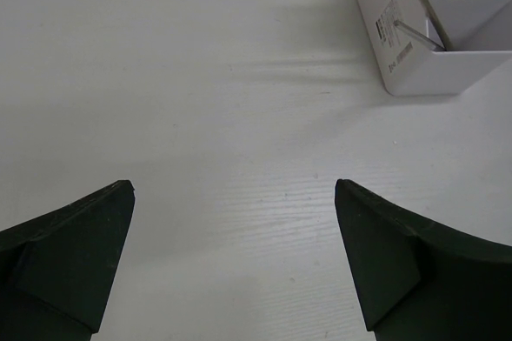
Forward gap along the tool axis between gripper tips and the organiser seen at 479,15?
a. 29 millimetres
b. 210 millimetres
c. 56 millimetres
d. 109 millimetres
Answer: b
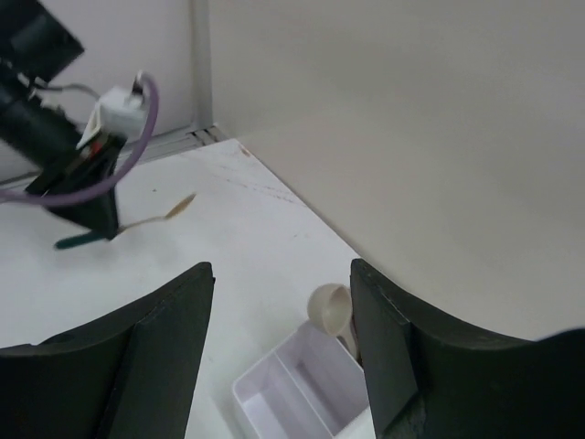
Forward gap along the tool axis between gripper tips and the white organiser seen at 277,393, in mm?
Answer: 22 millimetres.
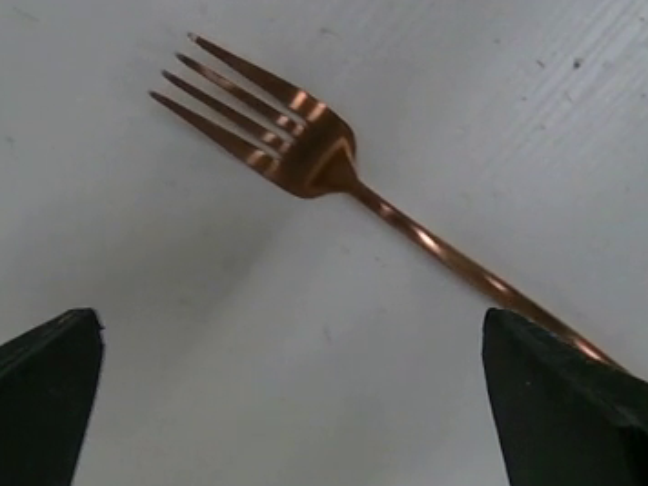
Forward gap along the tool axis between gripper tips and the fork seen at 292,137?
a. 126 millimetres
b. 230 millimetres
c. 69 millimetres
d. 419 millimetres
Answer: c
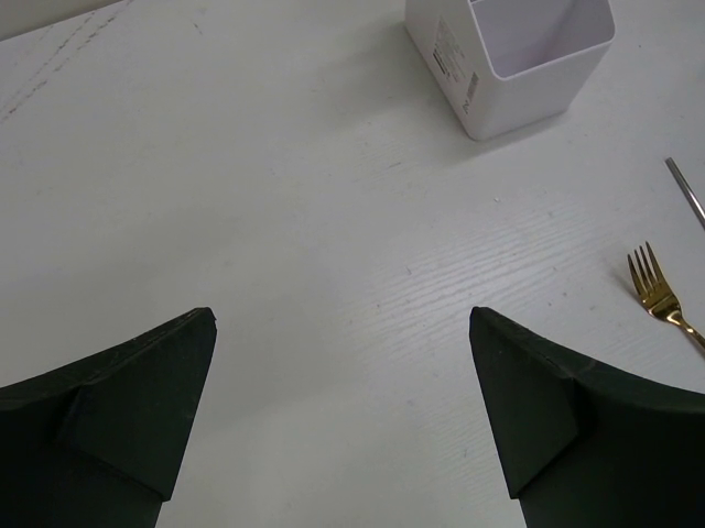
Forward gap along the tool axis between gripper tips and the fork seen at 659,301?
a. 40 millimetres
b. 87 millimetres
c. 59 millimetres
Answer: b
